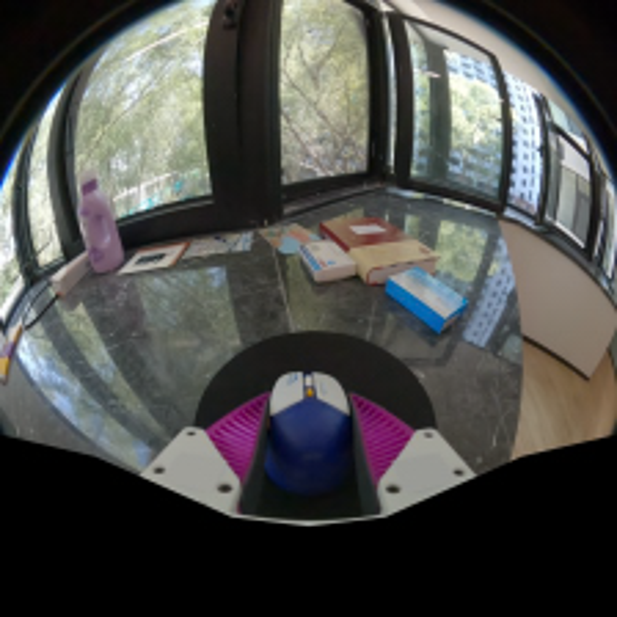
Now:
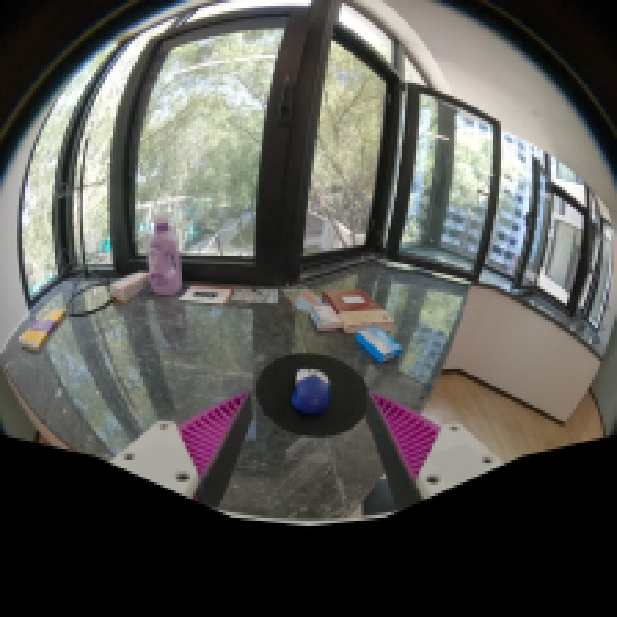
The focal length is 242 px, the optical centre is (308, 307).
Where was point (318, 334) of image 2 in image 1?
[317, 289]
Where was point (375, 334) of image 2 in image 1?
[420, 281]
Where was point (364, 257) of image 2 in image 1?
[369, 185]
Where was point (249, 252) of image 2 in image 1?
[206, 188]
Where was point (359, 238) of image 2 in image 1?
[357, 167]
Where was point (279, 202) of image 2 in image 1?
[235, 109]
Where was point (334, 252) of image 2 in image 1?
[328, 179]
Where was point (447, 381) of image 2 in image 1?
hidden
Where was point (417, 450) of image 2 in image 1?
on the gripper
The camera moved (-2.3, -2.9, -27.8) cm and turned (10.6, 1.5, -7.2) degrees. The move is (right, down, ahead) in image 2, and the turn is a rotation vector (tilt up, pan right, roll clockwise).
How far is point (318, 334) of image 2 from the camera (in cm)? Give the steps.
In image 1: (317, 289)
Lens distortion: small
With the camera's turn undone = (317, 289) rotated by (-10.6, -1.5, 7.2) degrees = (310, 335)
Shift in x = 310 − 318 = -8 px, too small to triangulate
Depth ≈ 62.3 cm
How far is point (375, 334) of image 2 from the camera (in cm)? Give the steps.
In image 1: (420, 281)
Lens distortion: too large to triangulate
Depth ≈ 60.1 cm
